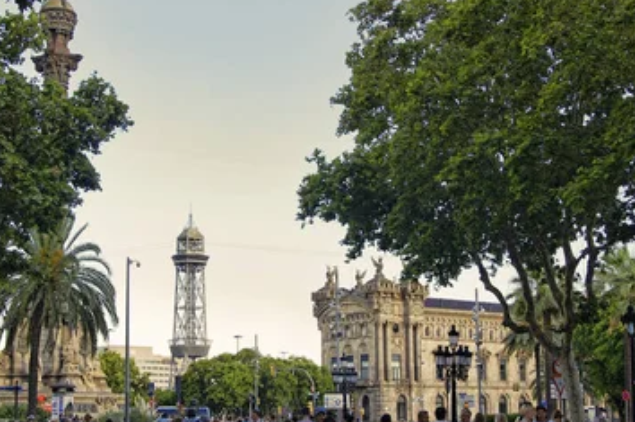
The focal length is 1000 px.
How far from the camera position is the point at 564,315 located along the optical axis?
98.5ft

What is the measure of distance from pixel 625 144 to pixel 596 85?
217 cm

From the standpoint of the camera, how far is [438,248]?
2958 centimetres

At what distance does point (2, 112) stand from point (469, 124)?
11495 millimetres

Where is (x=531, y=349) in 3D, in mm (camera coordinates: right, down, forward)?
(14902, 9622, 69961)

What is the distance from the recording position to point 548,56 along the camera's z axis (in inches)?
923

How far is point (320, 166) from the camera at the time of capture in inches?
1273

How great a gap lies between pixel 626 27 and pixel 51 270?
85.6 feet

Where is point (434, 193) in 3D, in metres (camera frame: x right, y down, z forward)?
(3.21, -0.48, 27.56)

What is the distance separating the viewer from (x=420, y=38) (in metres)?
27.9

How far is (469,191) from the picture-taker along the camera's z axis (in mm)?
25485

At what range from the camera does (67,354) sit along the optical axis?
5263cm

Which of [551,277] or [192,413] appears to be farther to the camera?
[551,277]

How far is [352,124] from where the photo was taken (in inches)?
1216

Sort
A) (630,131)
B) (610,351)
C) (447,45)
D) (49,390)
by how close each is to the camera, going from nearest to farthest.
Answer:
(630,131) → (447,45) → (49,390) → (610,351)

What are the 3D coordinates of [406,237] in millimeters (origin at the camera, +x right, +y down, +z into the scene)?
(2656, 812, 30139)

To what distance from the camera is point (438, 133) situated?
25.5 m

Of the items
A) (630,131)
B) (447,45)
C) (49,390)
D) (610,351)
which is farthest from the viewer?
(610,351)

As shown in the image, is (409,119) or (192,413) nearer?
(192,413)

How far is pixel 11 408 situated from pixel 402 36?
32.6 m

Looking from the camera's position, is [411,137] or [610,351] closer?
[411,137]

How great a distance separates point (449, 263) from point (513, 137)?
28.9 feet

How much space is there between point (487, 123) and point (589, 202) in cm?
387
